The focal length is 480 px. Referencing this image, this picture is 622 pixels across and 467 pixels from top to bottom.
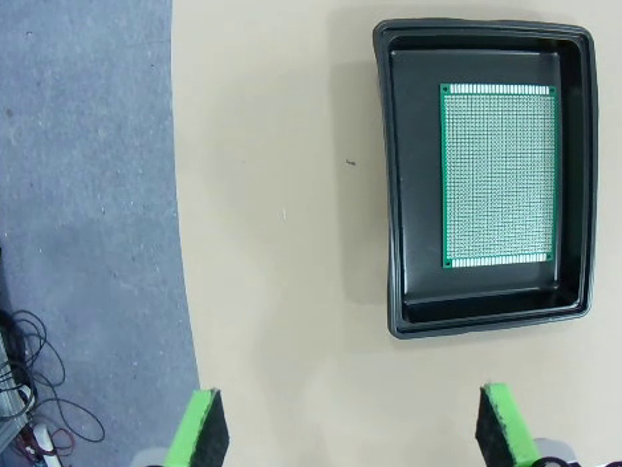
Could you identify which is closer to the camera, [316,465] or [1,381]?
[316,465]

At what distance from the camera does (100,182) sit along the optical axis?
1.185 meters

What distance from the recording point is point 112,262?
4.045 ft

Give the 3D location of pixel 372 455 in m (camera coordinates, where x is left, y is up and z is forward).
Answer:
(-0.046, -0.174, 0.345)

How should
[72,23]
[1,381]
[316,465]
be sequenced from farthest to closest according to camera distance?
[1,381], [72,23], [316,465]

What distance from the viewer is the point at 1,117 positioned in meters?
1.155

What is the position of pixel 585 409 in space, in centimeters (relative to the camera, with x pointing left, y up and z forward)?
(-22.6, -14.6, 33.1)

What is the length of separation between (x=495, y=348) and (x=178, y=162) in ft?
0.836

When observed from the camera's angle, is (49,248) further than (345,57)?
Yes

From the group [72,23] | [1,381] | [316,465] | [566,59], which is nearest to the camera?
[566,59]

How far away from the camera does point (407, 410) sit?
0.334 metres

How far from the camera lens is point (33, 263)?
1.246 m

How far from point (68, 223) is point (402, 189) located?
117.8 cm

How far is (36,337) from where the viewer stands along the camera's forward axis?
51.27 inches

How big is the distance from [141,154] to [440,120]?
3.376 feet

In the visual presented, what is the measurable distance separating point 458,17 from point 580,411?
320 mm

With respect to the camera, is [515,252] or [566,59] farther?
[515,252]

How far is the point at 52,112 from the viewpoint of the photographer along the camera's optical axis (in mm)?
1149

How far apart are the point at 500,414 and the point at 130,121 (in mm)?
1204

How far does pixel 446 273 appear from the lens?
0.307 meters

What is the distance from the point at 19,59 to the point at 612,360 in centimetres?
146.6

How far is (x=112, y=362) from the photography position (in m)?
1.304

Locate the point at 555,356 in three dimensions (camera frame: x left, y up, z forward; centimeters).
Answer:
(-18.4, -9.3, 32.1)
